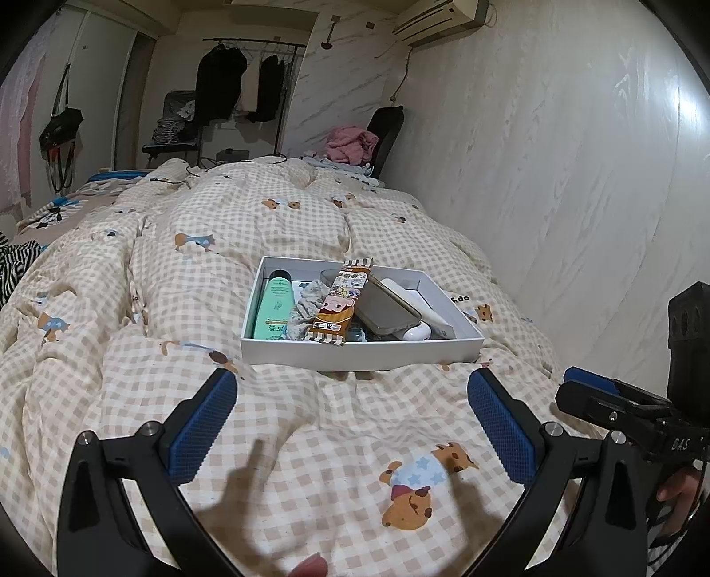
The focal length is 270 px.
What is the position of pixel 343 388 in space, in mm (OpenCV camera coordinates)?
(-8, 88, 246)

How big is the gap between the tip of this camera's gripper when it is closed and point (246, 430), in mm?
87

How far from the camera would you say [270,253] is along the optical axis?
430 mm

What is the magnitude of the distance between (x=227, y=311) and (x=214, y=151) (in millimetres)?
2554

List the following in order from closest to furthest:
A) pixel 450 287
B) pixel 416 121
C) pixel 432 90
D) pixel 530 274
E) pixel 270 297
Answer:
pixel 270 297 → pixel 450 287 → pixel 530 274 → pixel 432 90 → pixel 416 121

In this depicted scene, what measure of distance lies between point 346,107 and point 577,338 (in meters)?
2.079

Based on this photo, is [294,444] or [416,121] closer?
[294,444]

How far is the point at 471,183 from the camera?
0.909 m

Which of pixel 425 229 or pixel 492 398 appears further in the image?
pixel 425 229

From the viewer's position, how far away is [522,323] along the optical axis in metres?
0.404

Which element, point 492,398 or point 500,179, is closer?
point 492,398

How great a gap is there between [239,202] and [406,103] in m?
1.485

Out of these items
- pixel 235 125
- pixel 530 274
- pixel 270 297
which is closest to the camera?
pixel 270 297

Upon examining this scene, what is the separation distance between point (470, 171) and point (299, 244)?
82.2 centimetres

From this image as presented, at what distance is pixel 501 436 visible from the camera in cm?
7.3

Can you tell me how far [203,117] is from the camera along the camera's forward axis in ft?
5.651

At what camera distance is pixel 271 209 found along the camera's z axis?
0.466 m

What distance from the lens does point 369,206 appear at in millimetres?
707

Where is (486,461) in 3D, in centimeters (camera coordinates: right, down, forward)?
(9.8, 12.3, 15.6)

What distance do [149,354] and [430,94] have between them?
1.592 m

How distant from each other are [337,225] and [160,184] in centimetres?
76.3

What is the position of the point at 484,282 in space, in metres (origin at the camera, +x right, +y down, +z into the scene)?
(0.247, -0.021, 0.470)

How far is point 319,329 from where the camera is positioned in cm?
25.6

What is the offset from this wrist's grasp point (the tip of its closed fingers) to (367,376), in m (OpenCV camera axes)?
(0.016, 0.051, 0.148)

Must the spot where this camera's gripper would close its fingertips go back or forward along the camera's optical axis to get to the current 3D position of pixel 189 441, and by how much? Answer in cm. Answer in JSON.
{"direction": "back", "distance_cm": 6.7}

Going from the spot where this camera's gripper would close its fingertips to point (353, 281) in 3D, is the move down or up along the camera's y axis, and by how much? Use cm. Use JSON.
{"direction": "up", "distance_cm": 4.9}

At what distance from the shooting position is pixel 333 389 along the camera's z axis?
24.3cm
